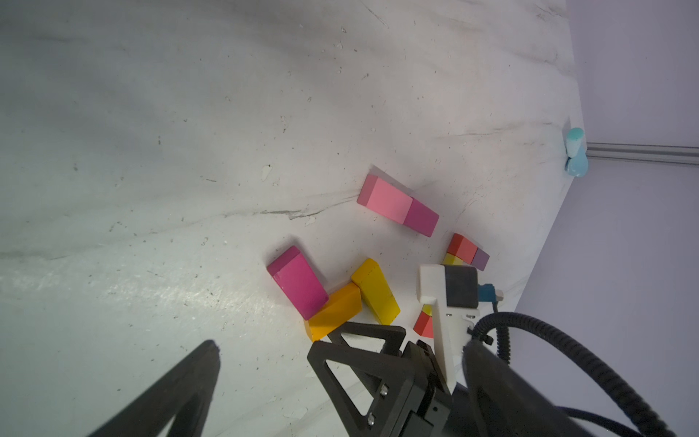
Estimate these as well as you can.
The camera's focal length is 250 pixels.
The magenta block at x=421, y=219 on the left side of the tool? no
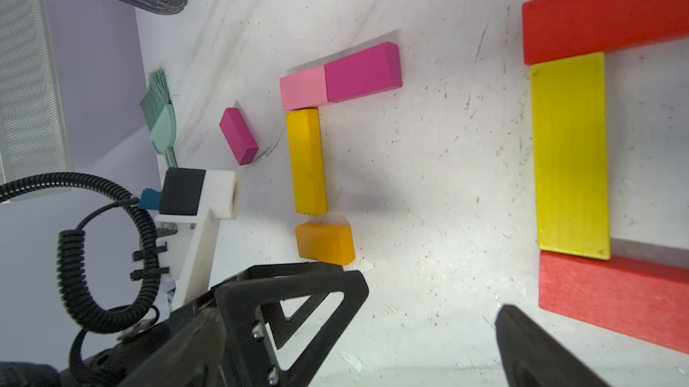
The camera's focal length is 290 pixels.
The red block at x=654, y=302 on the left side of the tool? no
